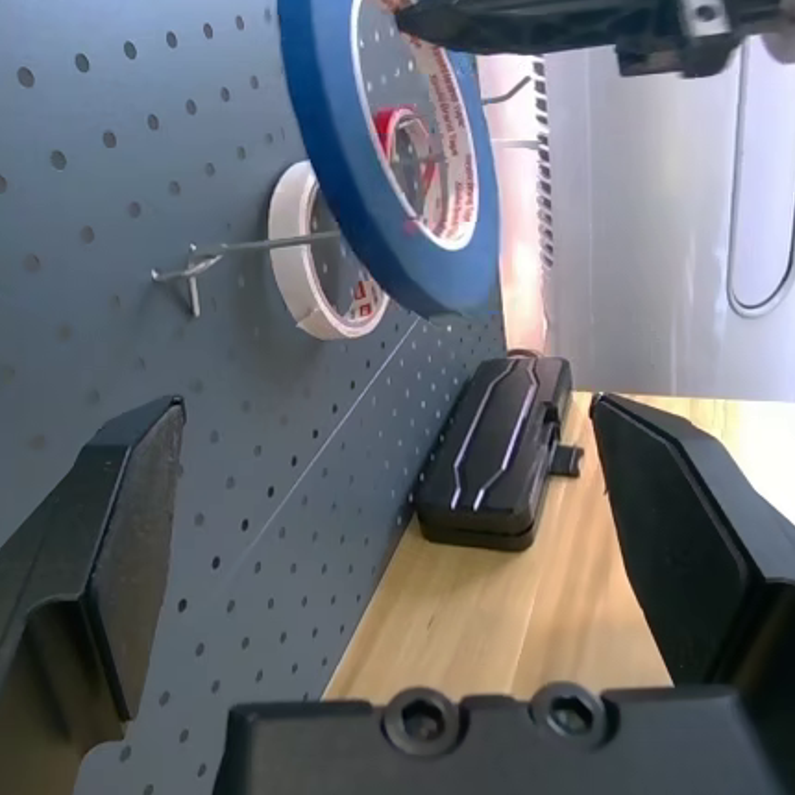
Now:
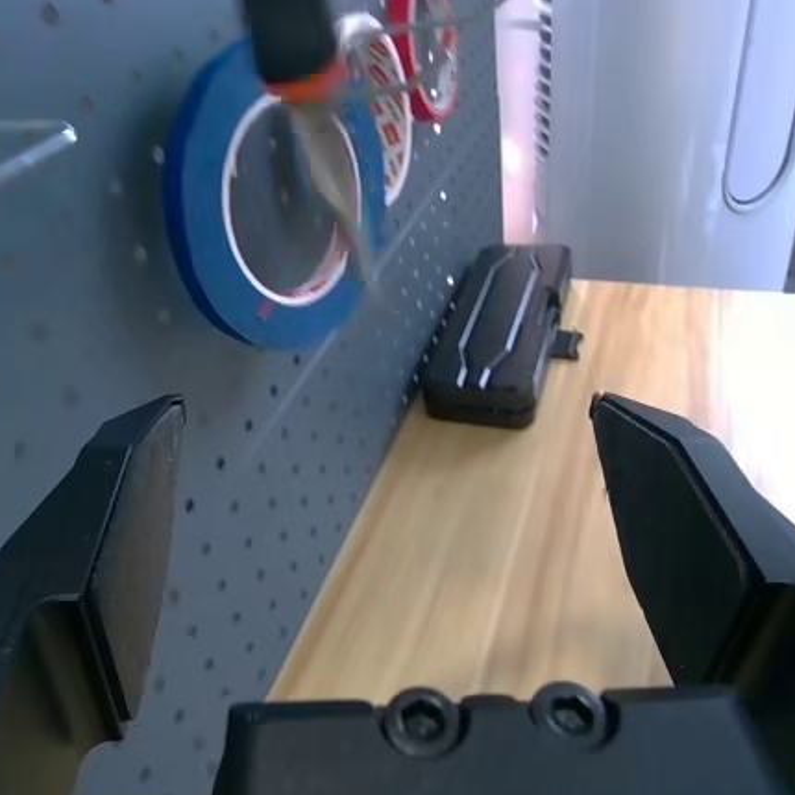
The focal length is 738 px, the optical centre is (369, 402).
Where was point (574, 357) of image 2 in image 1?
[574, 474]
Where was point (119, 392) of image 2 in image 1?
hidden
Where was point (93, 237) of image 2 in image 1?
[38, 390]
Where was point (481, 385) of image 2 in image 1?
[475, 507]
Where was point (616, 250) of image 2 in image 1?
[628, 355]
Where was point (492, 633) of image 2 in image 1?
hidden
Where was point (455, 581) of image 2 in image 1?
hidden
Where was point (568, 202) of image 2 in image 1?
[577, 309]
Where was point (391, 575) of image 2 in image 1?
hidden
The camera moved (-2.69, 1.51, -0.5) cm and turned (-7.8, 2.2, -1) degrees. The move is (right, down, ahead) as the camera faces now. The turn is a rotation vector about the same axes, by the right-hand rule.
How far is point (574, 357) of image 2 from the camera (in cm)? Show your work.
Match in image 1: (574, 474)
Lens distortion: small
Corrected for the turn = (574, 474) rotated by (7.8, -2.2, 1) degrees = (543, 376)
Disparity in x = 543 − 574 = -31 px
Pixels from centre = 543 − 369 = 174 px
Depth = (focal length × move right − pixels from centre × move ahead) ÷ disparity = (738 × (-2.69) − 174 × (-0.5)) ÷ (-31) = (-1985.22 − (-87)) ÷ (-31) = -1898.22 ÷ (-31) = 61.2 cm
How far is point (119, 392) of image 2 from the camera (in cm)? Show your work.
Match in image 1: hidden, so can't triangulate
Estimated depth ≈ 25.1 cm
